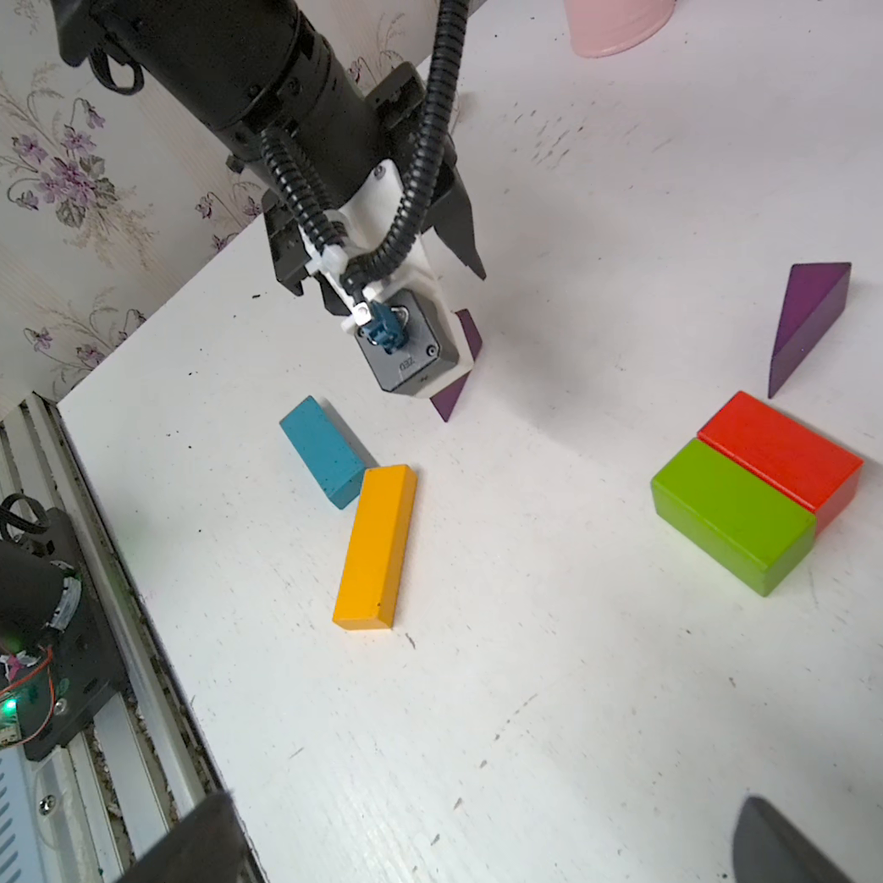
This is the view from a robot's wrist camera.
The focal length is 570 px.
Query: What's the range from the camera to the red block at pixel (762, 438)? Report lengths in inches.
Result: Approximately 9.8 in.
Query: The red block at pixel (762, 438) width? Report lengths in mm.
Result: Close to 29 mm.
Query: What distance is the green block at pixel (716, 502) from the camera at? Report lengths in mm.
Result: Estimated at 244 mm.
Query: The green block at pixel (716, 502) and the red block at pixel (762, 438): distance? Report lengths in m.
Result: Roughly 0.035 m.
